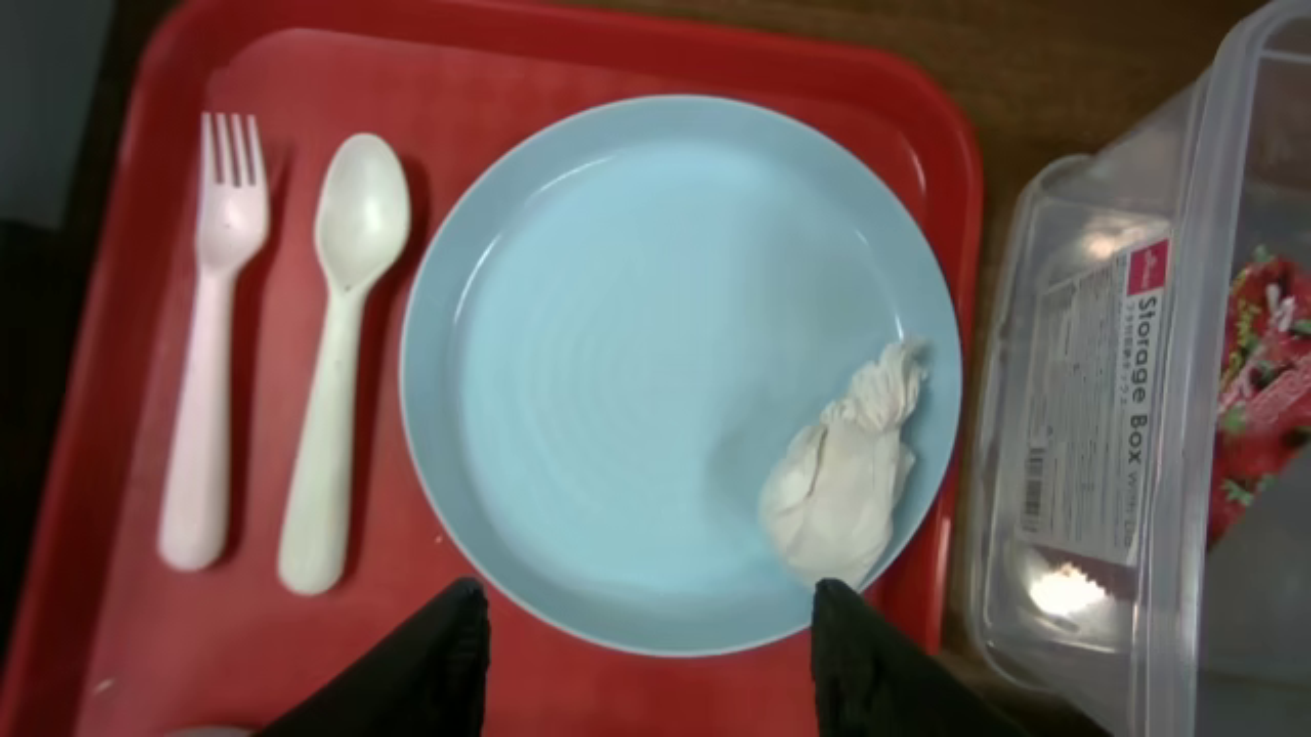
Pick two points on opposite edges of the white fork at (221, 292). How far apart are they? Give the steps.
True size ≈ 16.4 cm
Edges: (193, 569), (240, 117)
Apparent size = √((240 - 193)² + (569 - 117)²) = 454 px
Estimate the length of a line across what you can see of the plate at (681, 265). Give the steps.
True size ≈ 18.8 cm
Edges: (681, 97), (681, 654)
Apparent size = 654 - 97 = 557 px
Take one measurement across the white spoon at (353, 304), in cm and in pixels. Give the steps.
True size ≈ 16.1 cm
Edges: (322, 590), (372, 136)
Apparent size = √((372 - 322)² + (590 - 136)²) = 457 px
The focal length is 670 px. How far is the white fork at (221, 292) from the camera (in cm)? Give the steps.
Depth = focal length × true size / apparent size = 670 × 16.4 / 454 = 24.2 cm
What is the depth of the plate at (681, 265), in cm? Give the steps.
Depth = focal length × true size / apparent size = 670 × 18.8 / 557 = 22.6 cm
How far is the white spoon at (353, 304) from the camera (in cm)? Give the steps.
Depth = focal length × true size / apparent size = 670 × 16.1 / 457 = 23.6 cm
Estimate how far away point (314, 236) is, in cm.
24.3
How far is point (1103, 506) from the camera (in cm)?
16.8
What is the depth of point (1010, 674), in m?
0.222
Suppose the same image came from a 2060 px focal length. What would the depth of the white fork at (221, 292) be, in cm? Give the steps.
Depth = focal length × true size / apparent size = 2060 × 16.4 / 454 = 74.4 cm
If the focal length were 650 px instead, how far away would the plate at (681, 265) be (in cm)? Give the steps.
Depth = focal length × true size / apparent size = 650 × 18.8 / 557 = 21.9 cm
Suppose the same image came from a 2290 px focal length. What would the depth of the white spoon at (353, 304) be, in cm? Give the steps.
Depth = focal length × true size / apparent size = 2290 × 16.1 / 457 = 80.7 cm
